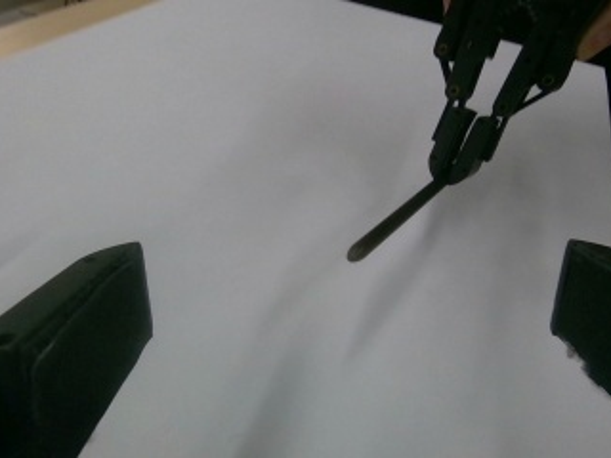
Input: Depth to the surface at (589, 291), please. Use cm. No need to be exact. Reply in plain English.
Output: Measured from the camera, the surface at (589, 291) is 8 centimetres away.
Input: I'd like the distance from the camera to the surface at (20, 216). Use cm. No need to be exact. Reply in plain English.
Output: Measured from the camera, the surface at (20, 216) is 23 centimetres away.
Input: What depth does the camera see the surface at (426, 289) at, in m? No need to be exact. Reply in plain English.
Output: Relative to the camera, the surface at (426, 289) sits at a depth of 0.23 metres.
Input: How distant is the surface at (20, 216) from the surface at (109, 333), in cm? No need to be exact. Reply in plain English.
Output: Between the surface at (109, 333) and the surface at (20, 216), the distance is 20 centimetres.
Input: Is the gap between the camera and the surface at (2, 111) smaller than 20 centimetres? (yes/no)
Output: no
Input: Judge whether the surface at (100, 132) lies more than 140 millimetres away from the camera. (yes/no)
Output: yes
